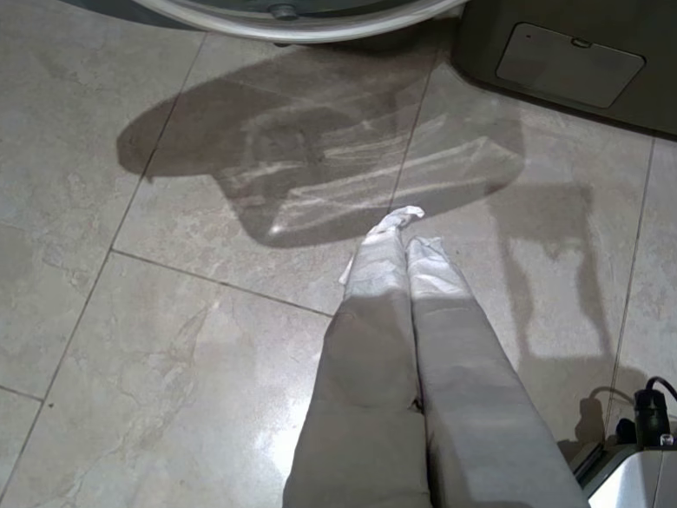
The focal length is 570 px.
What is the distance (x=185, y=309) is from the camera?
2.366 feet

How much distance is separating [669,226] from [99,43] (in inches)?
33.47

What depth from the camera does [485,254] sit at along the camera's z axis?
74.5 cm

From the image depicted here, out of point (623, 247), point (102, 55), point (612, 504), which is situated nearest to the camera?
point (612, 504)

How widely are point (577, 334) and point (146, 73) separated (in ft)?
2.286

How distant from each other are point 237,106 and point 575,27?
44.9cm

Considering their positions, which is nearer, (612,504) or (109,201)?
(612,504)

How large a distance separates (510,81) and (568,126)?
4.35 inches

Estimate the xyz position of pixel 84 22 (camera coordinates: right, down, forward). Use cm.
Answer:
(-37.4, -34.1, 85.2)

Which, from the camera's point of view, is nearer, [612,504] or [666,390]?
[612,504]

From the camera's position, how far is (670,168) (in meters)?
0.787

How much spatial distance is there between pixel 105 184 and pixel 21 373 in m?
0.265

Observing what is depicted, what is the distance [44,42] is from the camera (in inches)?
33.09

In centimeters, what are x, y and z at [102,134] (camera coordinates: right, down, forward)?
(-32.7, -16.6, 79.6)

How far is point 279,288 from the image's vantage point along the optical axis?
0.730 m

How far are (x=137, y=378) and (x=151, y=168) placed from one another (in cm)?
28.4

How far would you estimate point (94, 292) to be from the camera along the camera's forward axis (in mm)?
728

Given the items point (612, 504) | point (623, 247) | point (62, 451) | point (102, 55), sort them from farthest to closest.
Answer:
point (102, 55) → point (623, 247) → point (62, 451) → point (612, 504)

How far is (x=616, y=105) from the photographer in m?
0.760

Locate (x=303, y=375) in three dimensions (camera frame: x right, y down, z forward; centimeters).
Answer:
(-4.3, 15.1, 69.6)

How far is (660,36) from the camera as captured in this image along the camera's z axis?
632mm

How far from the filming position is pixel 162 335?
711mm
